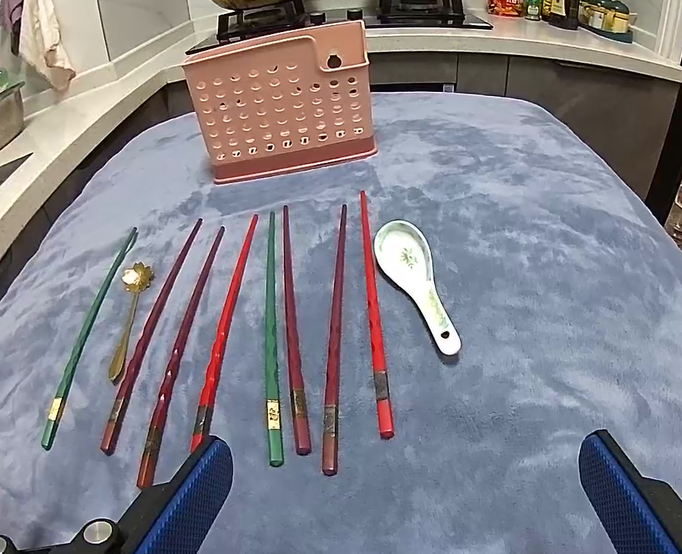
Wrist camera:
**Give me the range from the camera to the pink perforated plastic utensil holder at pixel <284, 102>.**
I'd say 414 mm.

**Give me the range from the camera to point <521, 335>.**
I'd say 256 mm.

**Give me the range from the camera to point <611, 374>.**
I'd say 221 mm.

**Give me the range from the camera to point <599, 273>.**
I'd say 285 mm.

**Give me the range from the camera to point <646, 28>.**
I'd say 897 mm.

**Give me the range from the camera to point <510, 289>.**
I'd say 285 mm.

